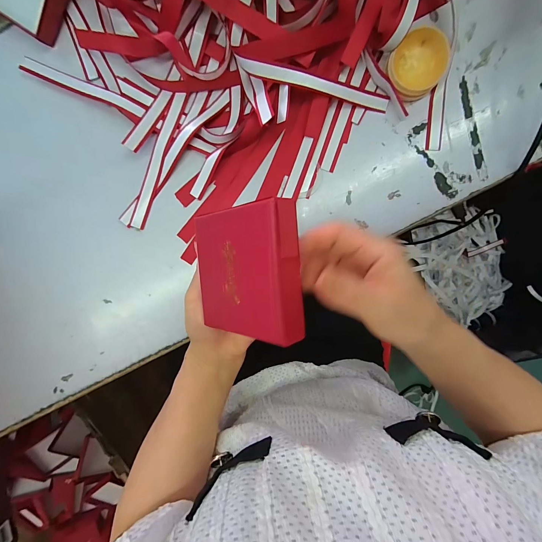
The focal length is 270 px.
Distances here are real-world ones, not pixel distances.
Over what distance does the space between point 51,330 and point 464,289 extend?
2.891ft

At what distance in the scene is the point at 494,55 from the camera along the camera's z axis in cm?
27.5

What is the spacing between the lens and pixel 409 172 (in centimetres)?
28.8

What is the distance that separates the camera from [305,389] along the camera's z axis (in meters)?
0.291

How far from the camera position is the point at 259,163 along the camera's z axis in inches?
11.51

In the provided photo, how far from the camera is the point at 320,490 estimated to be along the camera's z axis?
167mm

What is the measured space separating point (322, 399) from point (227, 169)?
10.35 inches

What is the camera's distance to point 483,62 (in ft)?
0.907

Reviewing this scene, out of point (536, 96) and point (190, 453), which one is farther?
point (536, 96)

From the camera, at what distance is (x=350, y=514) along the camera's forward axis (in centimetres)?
15.5

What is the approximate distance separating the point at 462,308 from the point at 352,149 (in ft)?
2.026

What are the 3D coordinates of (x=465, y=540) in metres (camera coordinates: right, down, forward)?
(0.102, 0.141, 0.139)

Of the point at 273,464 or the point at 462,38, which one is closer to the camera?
the point at 273,464

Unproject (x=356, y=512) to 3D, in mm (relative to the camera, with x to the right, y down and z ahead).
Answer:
(50, 141, 155)

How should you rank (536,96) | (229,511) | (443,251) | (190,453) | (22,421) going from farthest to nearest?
(443,251), (22,421), (536,96), (190,453), (229,511)

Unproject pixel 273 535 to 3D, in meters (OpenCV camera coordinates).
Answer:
(0.002, 0.146, 0.148)

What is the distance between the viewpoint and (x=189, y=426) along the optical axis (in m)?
0.242

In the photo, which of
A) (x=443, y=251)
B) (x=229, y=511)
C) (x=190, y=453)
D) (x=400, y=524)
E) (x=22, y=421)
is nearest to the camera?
(x=400, y=524)

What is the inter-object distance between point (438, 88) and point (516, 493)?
0.347 meters

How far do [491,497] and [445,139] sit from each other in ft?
1.000

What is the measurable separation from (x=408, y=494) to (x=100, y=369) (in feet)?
1.079

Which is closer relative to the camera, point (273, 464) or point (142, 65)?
point (273, 464)

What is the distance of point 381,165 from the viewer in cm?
28.9
